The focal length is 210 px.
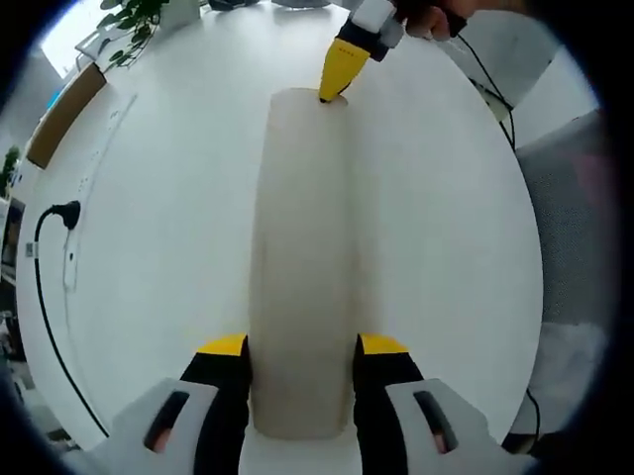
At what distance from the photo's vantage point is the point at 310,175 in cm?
10.5

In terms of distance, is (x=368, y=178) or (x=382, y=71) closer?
(x=368, y=178)

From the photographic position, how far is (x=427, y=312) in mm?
125

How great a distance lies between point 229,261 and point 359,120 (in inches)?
6.16

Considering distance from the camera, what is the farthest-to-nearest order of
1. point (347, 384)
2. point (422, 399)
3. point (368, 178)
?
point (368, 178) → point (347, 384) → point (422, 399)

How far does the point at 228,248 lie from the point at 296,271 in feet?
0.196

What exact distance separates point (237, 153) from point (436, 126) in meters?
0.197

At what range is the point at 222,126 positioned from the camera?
156 mm

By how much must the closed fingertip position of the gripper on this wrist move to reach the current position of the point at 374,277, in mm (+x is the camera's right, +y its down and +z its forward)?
(45, -26, 6)

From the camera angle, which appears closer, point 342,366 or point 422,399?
point 422,399

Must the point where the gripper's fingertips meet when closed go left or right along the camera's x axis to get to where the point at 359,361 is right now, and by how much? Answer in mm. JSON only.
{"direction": "right", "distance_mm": 26}

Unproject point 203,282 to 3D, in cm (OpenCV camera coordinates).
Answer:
(-7.1, 2.8, 12.6)

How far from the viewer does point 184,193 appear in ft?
0.459

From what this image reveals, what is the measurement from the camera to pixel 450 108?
17.8 cm

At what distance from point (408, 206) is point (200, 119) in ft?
0.663

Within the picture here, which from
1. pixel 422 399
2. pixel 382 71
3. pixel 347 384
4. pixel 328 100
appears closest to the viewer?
pixel 422 399

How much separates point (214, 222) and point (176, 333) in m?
0.086

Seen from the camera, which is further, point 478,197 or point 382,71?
point 382,71

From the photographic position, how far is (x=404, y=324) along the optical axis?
123mm

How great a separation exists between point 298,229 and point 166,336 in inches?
4.95

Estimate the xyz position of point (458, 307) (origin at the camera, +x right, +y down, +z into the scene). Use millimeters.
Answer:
(114, 52, 126)

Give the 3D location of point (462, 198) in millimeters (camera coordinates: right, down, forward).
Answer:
(135, -37, 147)

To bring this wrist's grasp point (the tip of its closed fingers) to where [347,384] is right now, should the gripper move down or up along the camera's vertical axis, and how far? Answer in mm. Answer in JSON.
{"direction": "down", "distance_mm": 23}

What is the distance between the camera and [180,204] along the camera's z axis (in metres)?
0.138

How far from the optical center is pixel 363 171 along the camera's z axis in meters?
0.147

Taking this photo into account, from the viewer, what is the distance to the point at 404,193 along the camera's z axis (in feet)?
0.473

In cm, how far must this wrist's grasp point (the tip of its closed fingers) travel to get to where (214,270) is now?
6.8
